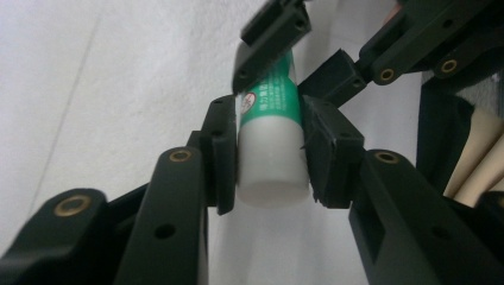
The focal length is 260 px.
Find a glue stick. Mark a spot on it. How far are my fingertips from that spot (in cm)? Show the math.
Where the fingertips would meet: pixel (263, 131), depth ≈ 10.8 cm
Glue stick: pixel (271, 157), depth ≈ 8.8 cm
Forward = object depth - fingertip depth = 8.8 - 10.8 = -2.0 cm
Right of the fingertips ≈ 0.2 cm
Down from the fingertips ≈ 1.0 cm
Total distance = √(forward² + right² + down²) = √((-2.0)² + 0.2² + 1.0²) = 2.2 cm
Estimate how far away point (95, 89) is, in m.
0.140
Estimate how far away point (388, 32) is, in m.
0.103
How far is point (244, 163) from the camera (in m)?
0.092
